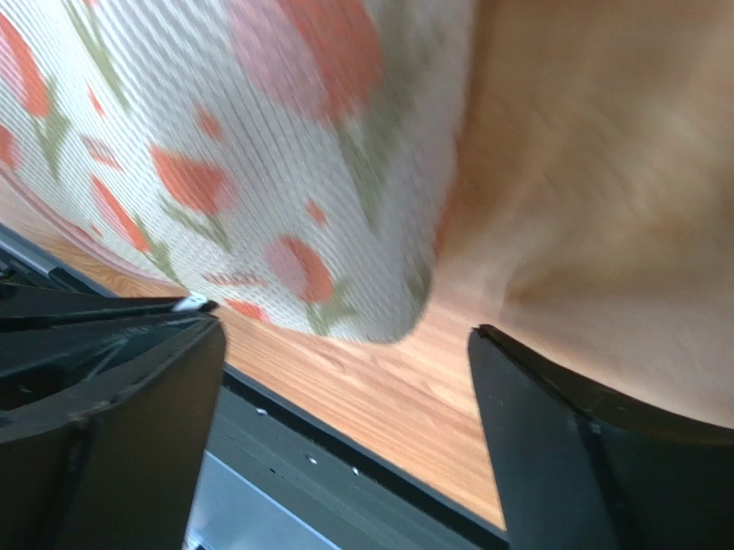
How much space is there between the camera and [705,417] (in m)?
0.135

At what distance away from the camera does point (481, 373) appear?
13.6 cm

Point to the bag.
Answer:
(207, 137)

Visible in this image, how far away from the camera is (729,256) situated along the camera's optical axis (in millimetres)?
110

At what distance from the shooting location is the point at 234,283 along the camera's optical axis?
151 mm

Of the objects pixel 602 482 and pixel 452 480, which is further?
pixel 452 480

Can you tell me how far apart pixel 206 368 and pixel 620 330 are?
112 mm

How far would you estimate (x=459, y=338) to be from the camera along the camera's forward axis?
0.173 meters

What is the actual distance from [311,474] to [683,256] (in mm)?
265

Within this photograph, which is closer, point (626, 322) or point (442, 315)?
point (626, 322)

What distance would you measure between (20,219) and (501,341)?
41.5 centimetres

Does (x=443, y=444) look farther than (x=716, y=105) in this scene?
Yes

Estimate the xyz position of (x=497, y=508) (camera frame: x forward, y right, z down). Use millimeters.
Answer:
(219, 57, 103)

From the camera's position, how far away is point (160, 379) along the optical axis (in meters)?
0.098

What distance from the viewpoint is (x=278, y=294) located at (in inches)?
5.79

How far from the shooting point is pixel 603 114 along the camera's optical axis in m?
0.108

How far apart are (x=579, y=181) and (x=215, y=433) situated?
0.346 metres

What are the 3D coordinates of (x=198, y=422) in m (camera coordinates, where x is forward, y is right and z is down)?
(0.124, -0.043, 0.038)
